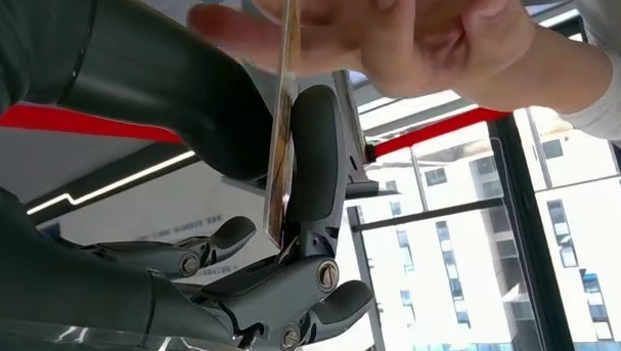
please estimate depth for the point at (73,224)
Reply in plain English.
Relative to the camera, the point at (73,224) sits at a depth of 465cm.

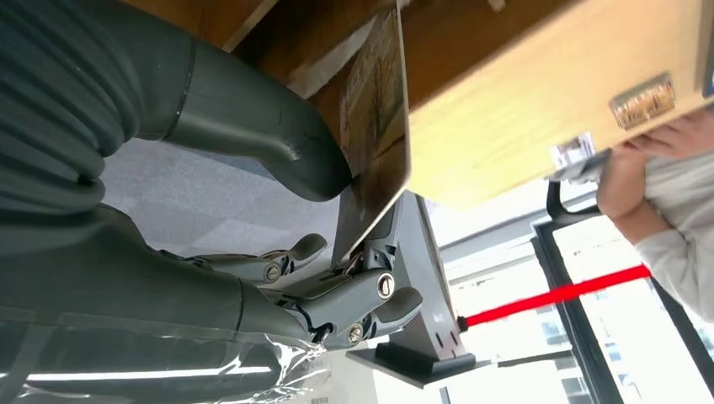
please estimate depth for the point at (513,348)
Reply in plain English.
Relative to the camera, the point at (513,348) sits at a depth of 348cm.

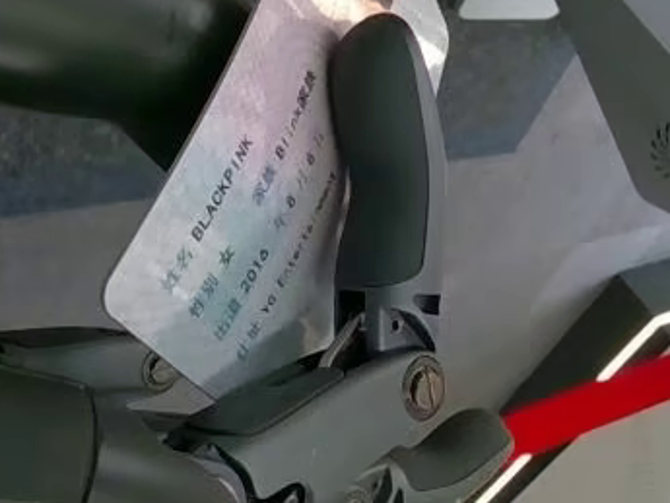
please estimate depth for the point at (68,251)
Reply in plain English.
Relative to the camera, the point at (68,251) sits at a depth of 153cm.

